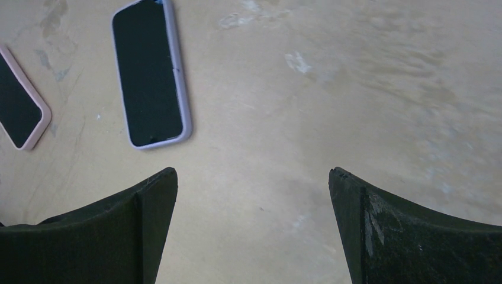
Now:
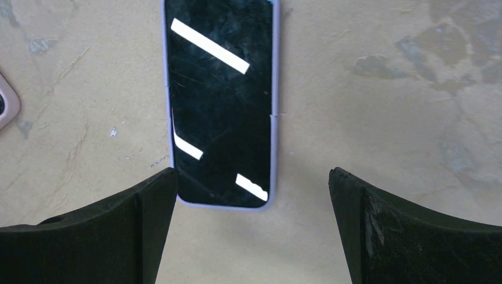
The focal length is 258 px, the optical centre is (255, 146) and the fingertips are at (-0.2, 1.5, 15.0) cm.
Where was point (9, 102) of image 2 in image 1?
[44, 112]
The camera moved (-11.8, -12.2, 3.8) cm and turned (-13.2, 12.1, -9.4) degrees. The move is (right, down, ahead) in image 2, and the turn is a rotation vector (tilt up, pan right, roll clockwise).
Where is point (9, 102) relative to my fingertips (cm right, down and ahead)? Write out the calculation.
Same point in image 1: (44, 112)
Lens distortion: small
Without the rotation = (44, 112) rotated by (13.2, -12.1, 9.4) degrees = (-77, -22)
Parallax in y = -22 - 102 = -124 px
Pixels from centre = -22 - 146 = -168 px
Depth = (focal length · move down - pixels from centre · move ahead) / parallax = (258 · (-12.2) - (-168) · 3.8) / (-124) = (-3147.6 - (-638.4)) / (-124) = -2509.2 / (-124) = 20.2 cm
Right of the camera ≈ -19.6 cm
Down from the camera ≈ -3.5 cm
From the fingertips = (right, down, depth) - fingertips = (-19.6, -3.5, 20.2) - (-0.2, 1.5, 15.0) = (-19.4, -5.0, 5.2) cm
Between the fingers? no
